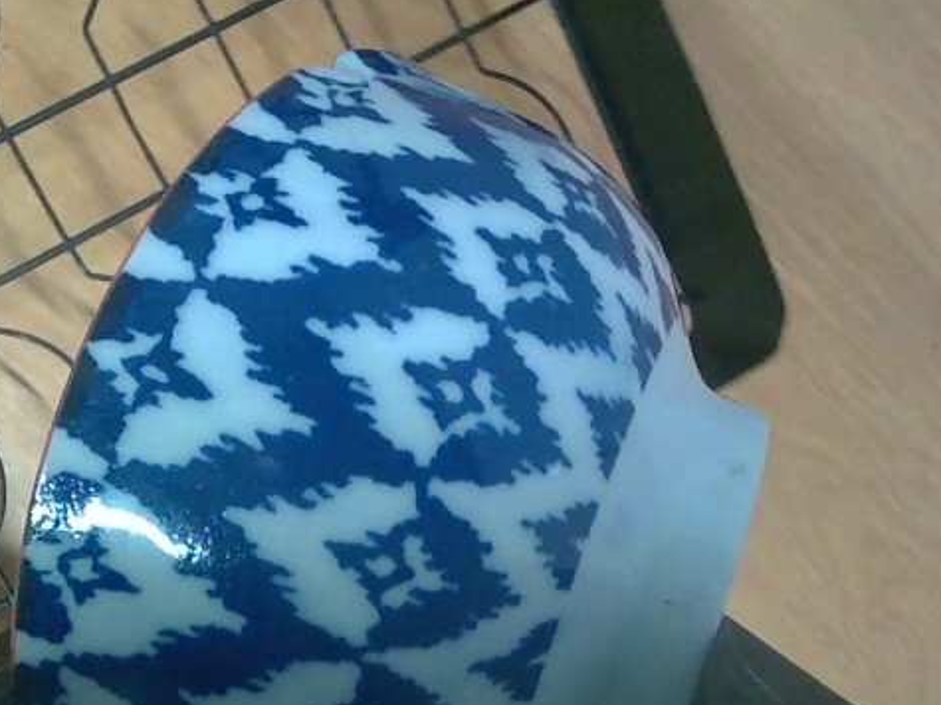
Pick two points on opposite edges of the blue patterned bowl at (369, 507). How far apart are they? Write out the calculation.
Real size ≈ 6.5 cm
Edge pixels: (68, 383), (719, 621)
Apparent size = √((719 − 68)² + (621 − 383)²) = 693 px
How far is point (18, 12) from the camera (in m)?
0.25
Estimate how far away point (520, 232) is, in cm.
7.3
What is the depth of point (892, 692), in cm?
31.6
